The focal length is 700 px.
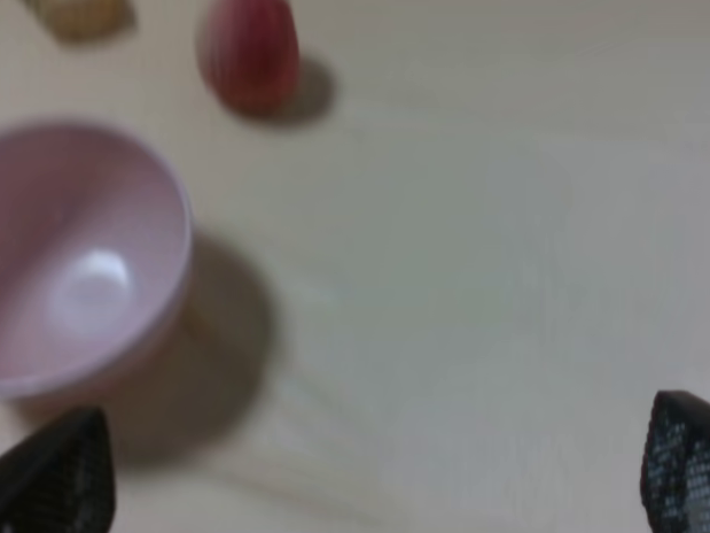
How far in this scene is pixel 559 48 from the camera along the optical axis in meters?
0.493

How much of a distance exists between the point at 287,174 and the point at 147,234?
97 millimetres

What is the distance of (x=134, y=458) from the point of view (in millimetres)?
359

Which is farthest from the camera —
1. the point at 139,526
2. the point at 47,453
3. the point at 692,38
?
the point at 692,38

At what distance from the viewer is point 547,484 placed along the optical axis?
35.5cm

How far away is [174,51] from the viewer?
19.22 inches

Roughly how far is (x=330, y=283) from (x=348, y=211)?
50 millimetres

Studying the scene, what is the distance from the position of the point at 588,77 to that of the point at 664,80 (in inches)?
2.01

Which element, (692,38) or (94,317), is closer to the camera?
(94,317)

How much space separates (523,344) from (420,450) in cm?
8.5

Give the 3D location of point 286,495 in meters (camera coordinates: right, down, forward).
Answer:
(-0.034, 0.115, 0.352)

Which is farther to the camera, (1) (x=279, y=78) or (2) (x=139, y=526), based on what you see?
(1) (x=279, y=78)

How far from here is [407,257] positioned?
41.6 cm

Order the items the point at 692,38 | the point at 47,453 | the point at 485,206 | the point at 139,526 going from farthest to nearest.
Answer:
1. the point at 692,38
2. the point at 485,206
3. the point at 139,526
4. the point at 47,453

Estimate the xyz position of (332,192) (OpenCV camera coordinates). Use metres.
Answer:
(-0.014, -0.046, 0.437)

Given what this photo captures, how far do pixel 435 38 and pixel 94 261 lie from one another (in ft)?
0.904

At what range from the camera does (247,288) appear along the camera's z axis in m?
0.405

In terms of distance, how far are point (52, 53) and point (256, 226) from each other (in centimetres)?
20.1

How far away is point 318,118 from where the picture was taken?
0.463 m

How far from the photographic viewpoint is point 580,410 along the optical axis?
0.373 m

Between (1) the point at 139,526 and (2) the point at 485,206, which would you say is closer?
(1) the point at 139,526

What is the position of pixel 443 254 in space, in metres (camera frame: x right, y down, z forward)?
(0.053, -0.007, 0.417)

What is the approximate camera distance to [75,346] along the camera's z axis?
38.2 centimetres
